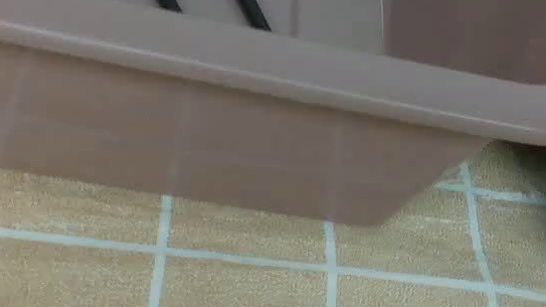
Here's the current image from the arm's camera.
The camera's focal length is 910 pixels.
How far does the camera sit from the box at (178, 52)? In cm, please. A rough figure will do. Spell it out.
Answer: Eighteen centimetres.
Please tell me whether pixel (209, 215) or pixel (501, 125) is farther from the camera.
Answer: Pixel (209, 215).
Please tell me whether pixel (146, 217) or pixel (504, 105) is farther from the camera.
Answer: Pixel (146, 217).
